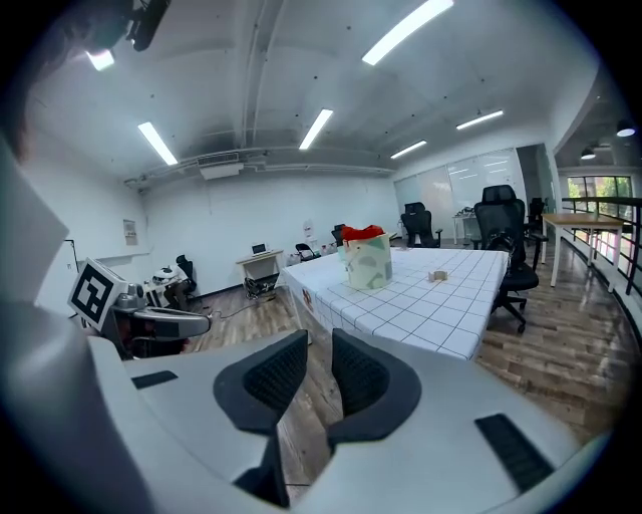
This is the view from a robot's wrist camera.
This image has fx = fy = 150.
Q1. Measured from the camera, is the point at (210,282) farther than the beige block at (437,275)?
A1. yes

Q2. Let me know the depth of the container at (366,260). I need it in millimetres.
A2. Maybe 521 millimetres.

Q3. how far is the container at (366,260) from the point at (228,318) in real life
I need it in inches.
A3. Around 95.7 inches, point to point.

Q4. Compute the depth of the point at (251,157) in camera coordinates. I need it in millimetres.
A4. About 3126 millimetres.

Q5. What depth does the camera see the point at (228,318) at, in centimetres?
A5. Approximately 206.6 centimetres.

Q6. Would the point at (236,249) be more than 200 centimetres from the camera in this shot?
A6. yes

